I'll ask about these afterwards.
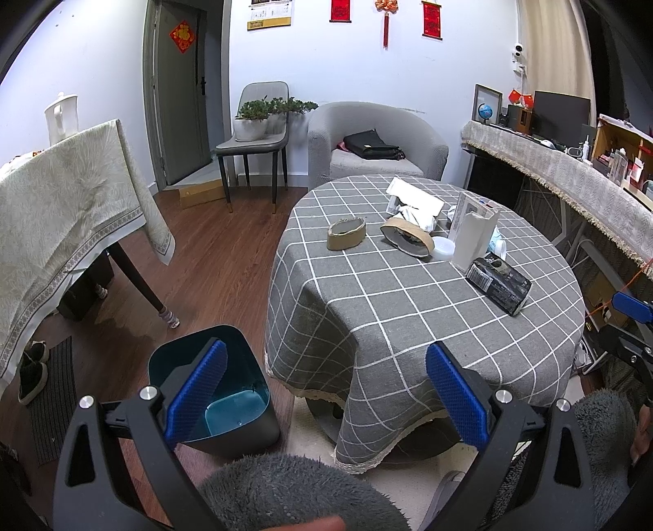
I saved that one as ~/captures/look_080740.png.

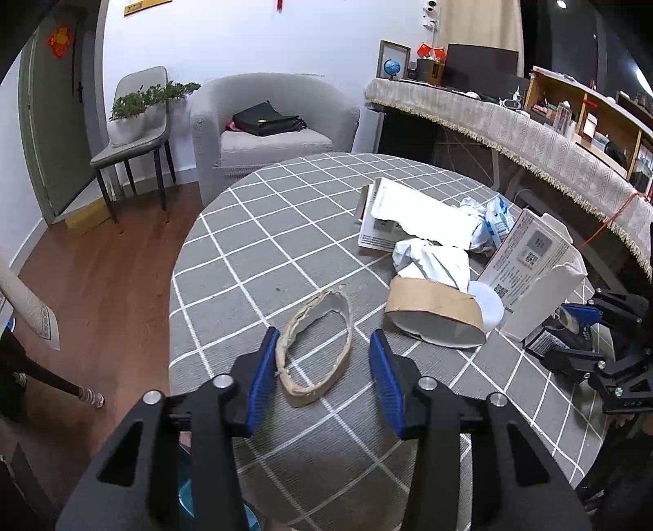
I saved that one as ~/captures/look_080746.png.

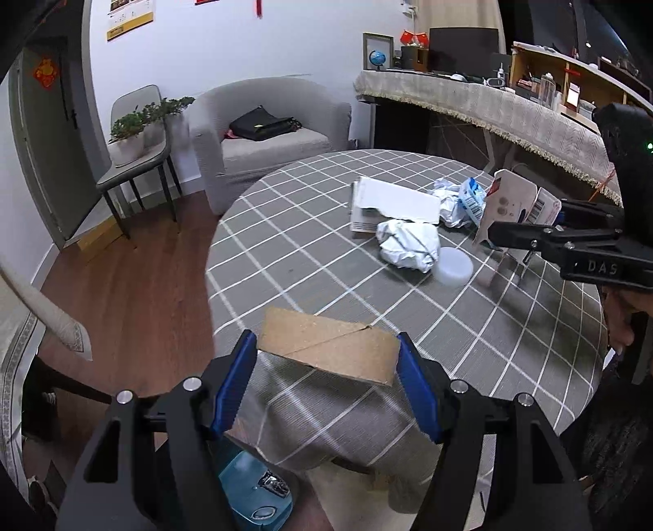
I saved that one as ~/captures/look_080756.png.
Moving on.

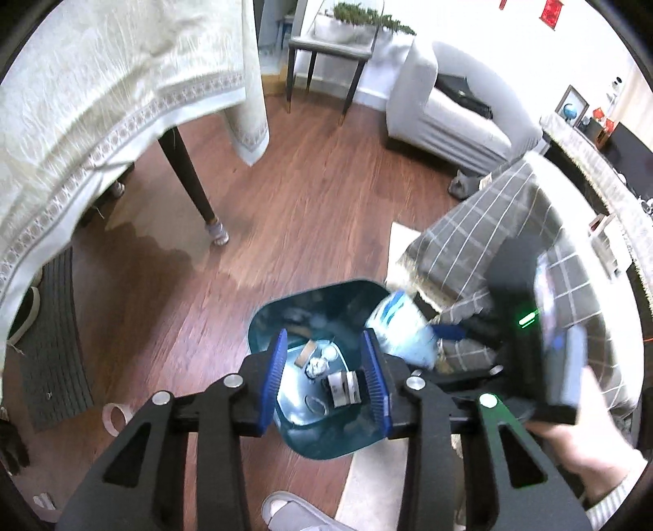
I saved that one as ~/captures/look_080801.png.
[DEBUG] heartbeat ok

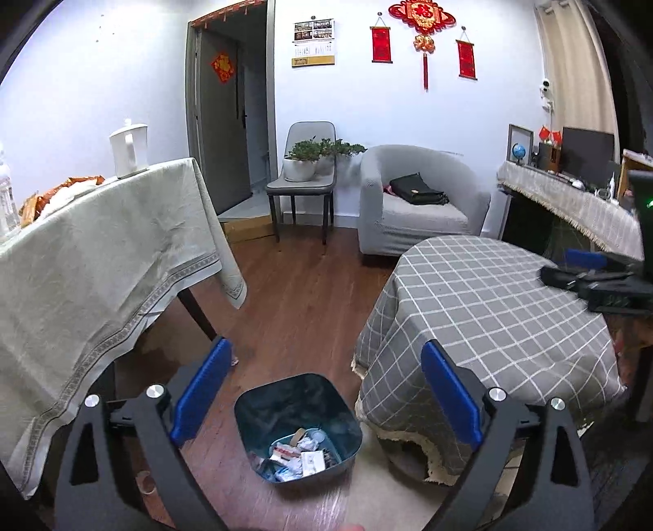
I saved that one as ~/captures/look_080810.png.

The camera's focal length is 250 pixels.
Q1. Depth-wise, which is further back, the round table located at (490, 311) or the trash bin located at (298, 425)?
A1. The trash bin sits farther back.

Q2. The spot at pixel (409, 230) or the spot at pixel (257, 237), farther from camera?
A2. I'd go with the spot at pixel (257, 237).

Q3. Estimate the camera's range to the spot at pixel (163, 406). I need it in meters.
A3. The spot at pixel (163, 406) sits about 0.06 m away.

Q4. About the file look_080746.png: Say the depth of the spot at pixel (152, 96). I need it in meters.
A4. The camera is 0.78 m from the spot at pixel (152, 96).

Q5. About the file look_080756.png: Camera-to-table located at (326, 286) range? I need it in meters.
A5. It's roughly 0.19 m from the lens.

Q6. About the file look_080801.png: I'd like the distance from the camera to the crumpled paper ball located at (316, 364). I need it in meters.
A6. I'd say 0.55 m.

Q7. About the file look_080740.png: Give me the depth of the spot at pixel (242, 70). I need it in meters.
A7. Around 1.29 m.

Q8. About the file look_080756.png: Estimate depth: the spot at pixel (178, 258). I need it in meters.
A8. Depth: 1.01 m.

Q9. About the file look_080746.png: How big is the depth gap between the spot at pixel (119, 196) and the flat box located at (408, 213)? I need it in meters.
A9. 1.09 m behind.

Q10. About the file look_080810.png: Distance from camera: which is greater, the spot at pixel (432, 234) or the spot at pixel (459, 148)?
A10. The more distant is the spot at pixel (459, 148).

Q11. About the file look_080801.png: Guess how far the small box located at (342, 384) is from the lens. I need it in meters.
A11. Looks like 0.51 m.

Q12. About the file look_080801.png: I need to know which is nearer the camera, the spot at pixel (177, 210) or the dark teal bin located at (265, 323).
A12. The dark teal bin located at (265, 323) is nearer.

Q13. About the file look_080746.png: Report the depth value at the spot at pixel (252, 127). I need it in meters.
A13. 0.98 m or so.

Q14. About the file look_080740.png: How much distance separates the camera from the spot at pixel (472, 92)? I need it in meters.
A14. I'd say 1.21 m.

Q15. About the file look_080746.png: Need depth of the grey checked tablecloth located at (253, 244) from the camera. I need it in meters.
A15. Depth: 0.18 m.

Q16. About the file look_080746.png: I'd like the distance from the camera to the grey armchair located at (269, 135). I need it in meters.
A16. It's roughly 0.99 m from the lens.

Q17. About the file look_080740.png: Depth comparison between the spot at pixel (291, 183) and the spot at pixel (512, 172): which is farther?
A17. The spot at pixel (291, 183), it's more distant.

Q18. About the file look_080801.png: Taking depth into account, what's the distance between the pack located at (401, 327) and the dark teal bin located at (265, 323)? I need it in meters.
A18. Roughly 0.21 m in a straight line.

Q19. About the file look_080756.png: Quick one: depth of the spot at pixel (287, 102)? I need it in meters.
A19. I'd say 1.14 m.

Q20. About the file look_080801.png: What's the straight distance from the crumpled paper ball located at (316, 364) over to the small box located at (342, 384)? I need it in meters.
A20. Close to 0.08 m.

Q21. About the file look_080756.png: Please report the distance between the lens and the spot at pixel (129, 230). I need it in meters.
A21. The camera is 1.21 m from the spot at pixel (129, 230).

